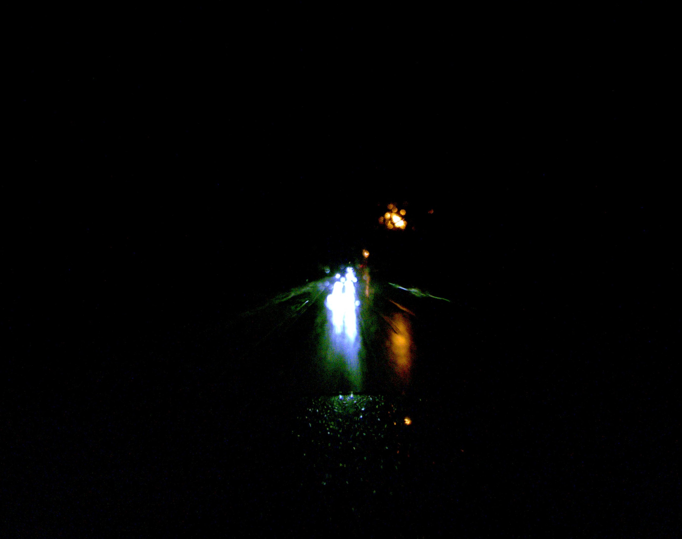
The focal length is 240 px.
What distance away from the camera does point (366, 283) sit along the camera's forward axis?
26401 mm

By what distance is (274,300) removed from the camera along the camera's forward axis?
13.3m

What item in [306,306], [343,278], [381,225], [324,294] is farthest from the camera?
[381,225]

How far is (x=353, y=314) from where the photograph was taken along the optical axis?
9.13 metres

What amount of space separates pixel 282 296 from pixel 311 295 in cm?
207

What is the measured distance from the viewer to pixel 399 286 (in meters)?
20.5

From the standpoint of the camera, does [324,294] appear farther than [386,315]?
Yes

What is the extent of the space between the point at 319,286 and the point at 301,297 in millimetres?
8222

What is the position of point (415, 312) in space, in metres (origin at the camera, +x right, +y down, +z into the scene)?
(2.77, 1.53, 9.07)

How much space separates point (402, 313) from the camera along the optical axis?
9077mm

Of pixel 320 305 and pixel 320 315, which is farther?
pixel 320 305

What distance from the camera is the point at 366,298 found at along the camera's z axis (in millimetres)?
14058

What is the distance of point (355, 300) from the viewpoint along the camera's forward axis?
13215 millimetres

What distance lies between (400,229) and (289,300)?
20588 mm

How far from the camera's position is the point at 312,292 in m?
18.4

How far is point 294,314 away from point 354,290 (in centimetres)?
1007

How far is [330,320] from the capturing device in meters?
8.05

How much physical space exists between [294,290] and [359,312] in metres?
12.1

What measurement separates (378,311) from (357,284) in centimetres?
1604

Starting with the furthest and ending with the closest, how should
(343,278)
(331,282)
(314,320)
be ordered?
(343,278) → (331,282) → (314,320)

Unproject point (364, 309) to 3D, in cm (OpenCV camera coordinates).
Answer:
(96, 159, 1022)

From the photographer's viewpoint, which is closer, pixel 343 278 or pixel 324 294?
pixel 324 294

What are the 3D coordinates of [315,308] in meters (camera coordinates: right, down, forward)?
(-1.20, 1.63, 10.82)
